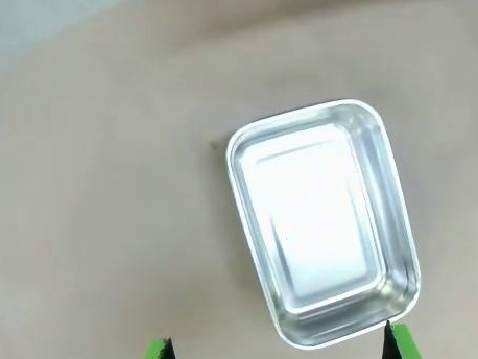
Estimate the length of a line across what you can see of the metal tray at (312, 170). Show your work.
True size ≈ 18.8 cm
Opposite edges: (295, 111), (357, 334)
Size in pixels = √((357 - 295)² + (334 - 111)²) = 231 px
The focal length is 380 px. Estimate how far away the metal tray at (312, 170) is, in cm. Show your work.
Distance from the camera = focal length · true size / size in pixels = 380 · 18.8 / 231 = 30.9 cm
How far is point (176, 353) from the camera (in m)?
0.34
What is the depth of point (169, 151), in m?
0.32
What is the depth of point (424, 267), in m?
0.36
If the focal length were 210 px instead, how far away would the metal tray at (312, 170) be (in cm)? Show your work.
Distance from the camera = focal length · true size / size in pixels = 210 · 18.8 / 231 = 17.1 cm
